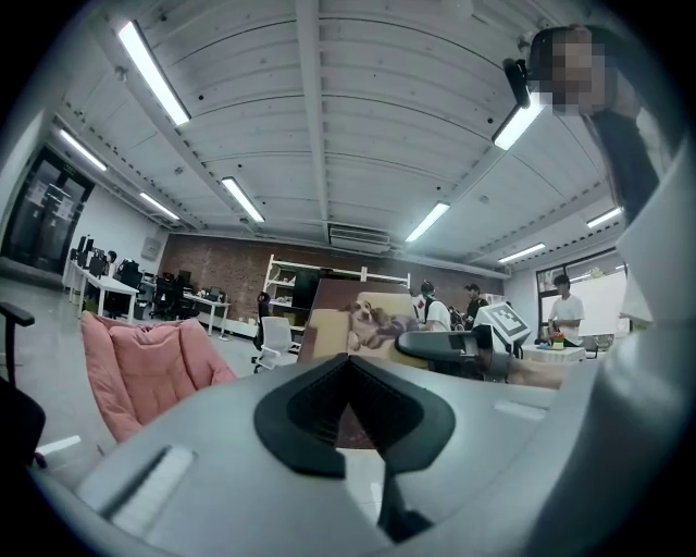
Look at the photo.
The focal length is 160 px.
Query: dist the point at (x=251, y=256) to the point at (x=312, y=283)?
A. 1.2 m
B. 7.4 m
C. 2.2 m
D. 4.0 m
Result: C.
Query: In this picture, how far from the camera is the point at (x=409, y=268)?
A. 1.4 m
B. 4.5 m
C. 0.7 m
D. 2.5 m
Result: B.
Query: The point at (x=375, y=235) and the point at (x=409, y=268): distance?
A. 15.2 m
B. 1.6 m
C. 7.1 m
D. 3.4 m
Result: B.
